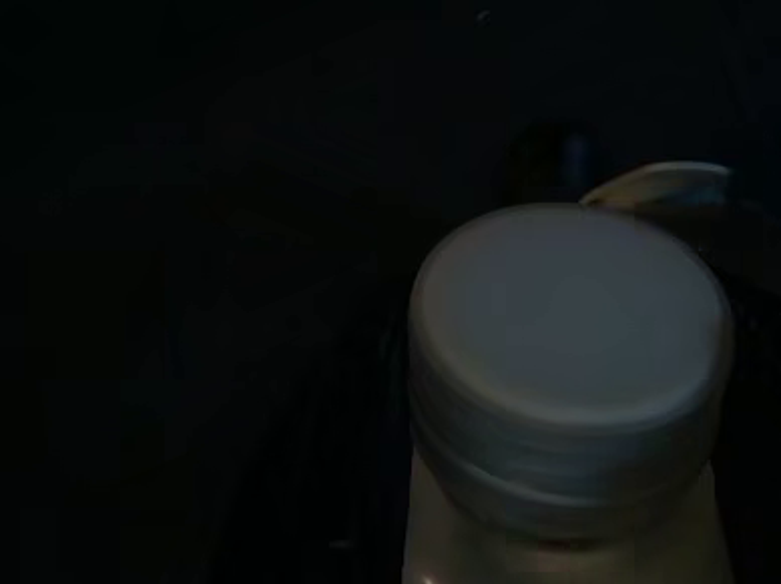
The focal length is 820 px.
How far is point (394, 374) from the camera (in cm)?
8.1
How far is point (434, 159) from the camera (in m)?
0.55
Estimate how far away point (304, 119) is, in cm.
54.4
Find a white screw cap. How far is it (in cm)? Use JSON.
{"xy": [569, 348], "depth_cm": 7.9}
